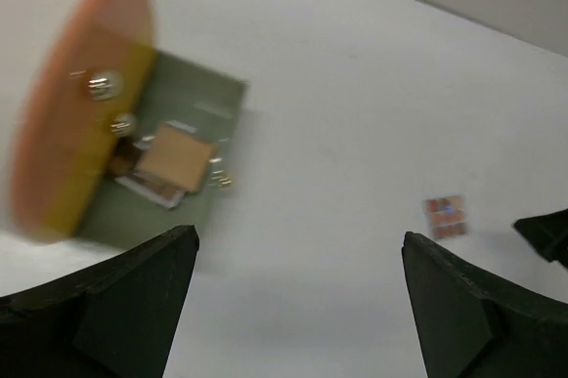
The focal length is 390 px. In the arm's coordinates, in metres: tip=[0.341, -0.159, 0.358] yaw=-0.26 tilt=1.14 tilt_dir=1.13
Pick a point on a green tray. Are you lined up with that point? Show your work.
Green tray: at (186, 93)
Where the gripper would land if lowered straight down: (205, 268)
Gap right in the image: about -0.041 m
Gap up in the image: about 0.194 m
Image right, in the arm's axes = (cos(yaw), sin(yaw)) = (cos(-0.26), sin(-0.26)) = (0.966, -0.257)
Image up, in the arm's axes = (-sin(yaw), cos(yaw)) = (0.257, 0.966)
Move = gap right * image right + gap up * image up = -0.041 * (0.966, -0.257) + 0.194 * (0.257, 0.966) = (0.010, 0.198) m
Goal = tip + move = (0.341, -0.159) + (0.010, 0.198) = (0.351, 0.039) m
Length of the move = sqrt(0.010^2 + 0.198^2) = 0.198 m
Lined up (within 0.02 m)? 0.198 >= 0.02, so no
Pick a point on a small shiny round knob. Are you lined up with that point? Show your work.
Small shiny round knob: at (105, 83)
Where the gripper would land if lowered straight down: (205, 268)
Gap right in the image: about -0.101 m
Gap up in the image: about 0.126 m
Image right, in the arm's axes = (cos(yaw), sin(yaw)) = (cos(-0.26), sin(-0.26)) = (0.966, -0.257)
Image up, in the arm's axes = (-sin(yaw), cos(yaw)) = (0.257, 0.966)
Move = gap right * image right + gap up * image up = -0.101 * (0.966, -0.257) + 0.126 * (0.257, 0.966) = (-0.065, 0.148) m
Goal = tip + move = (0.341, -0.159) + (-0.065, 0.148) = (0.276, -0.011) m
Length of the move = sqrt((-0.065)^2 + 0.148^2) = 0.162 m
Lined up (within 0.02 m)? 0.162 >= 0.02, so no
